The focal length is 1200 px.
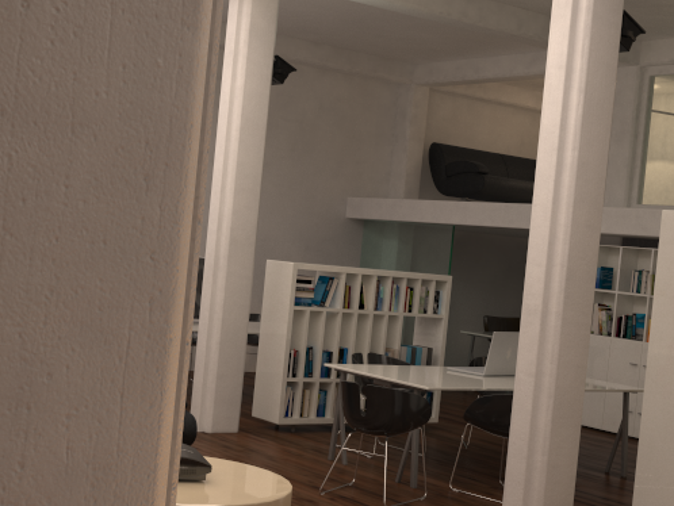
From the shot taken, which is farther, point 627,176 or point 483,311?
point 483,311

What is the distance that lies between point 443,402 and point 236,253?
589cm

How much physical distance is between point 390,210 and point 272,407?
21.5 ft

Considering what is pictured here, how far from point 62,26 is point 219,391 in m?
11.6

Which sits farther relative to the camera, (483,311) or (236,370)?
(483,311)

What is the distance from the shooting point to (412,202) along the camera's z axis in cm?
1881

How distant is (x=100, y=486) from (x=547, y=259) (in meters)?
7.75

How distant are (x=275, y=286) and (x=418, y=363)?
2.15 meters

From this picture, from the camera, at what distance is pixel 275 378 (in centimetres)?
1332

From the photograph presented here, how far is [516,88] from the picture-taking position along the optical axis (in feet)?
71.8

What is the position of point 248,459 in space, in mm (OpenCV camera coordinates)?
(-856, 1991, 11532)

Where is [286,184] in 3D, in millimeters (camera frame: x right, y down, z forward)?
(-823, -1103, 19389)

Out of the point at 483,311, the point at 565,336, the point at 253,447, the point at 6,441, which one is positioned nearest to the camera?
the point at 6,441

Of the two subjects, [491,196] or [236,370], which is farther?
[491,196]

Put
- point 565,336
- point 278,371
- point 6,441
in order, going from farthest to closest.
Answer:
point 278,371 > point 565,336 > point 6,441

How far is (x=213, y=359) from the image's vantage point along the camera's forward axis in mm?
12819

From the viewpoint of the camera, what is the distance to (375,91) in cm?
2038

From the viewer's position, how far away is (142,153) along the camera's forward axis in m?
1.53

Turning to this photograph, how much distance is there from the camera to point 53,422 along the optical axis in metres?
1.48

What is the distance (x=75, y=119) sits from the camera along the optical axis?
1470 millimetres

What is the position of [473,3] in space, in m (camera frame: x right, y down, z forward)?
(1.65, -3.04, 14.69)

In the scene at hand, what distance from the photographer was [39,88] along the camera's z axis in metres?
1.44

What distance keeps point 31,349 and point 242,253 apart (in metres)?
11.5
